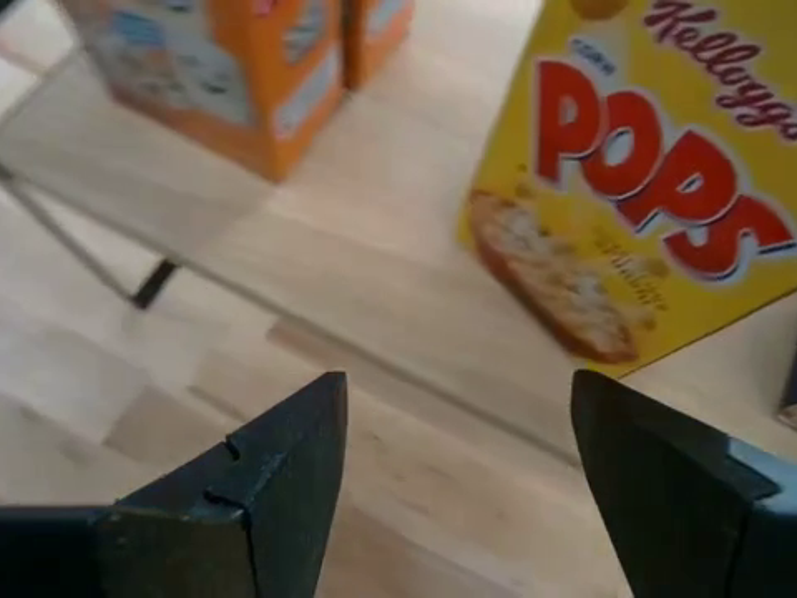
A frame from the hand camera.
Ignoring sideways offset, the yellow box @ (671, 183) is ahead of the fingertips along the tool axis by 1.2 cm.
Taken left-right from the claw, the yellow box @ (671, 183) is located 4.0 cm right.
